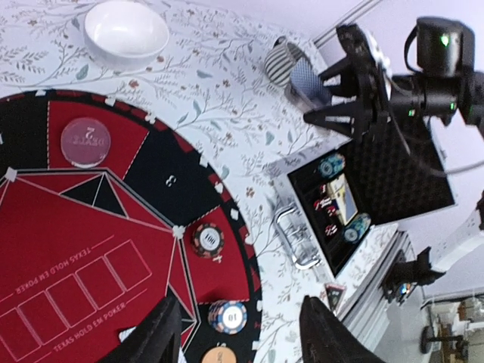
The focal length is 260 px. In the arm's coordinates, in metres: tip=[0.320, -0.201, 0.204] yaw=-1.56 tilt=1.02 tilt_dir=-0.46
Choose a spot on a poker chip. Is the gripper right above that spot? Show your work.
Poker chip: pixel (85, 138)
Going straight down, the gripper lands at: (130, 288)
Offset right in the picture ~ -0.078 m
Offset up in the picture ~ 0.154 m
Picture right, in the arm's axes = (cos(yaw), sin(yaw)) = (cos(-1.56), sin(-1.56)) = (0.011, -1.000)
Picture up, in the arm's axes = (-sin(yaw), cos(yaw)) = (1.000, 0.011)
Move = offset right * picture right + offset up * picture up = -0.078 * (0.011, -1.000) + 0.154 * (1.000, 0.011) = (0.153, 0.080) m
Goal = tip + move = (0.320, -0.201) + (0.153, 0.080) = (0.473, -0.121) m
Distance to move = sqrt(0.153**2 + 0.080**2) = 0.173 m
Lined up (within 0.02 m)? 0.173 >= 0.02, so no
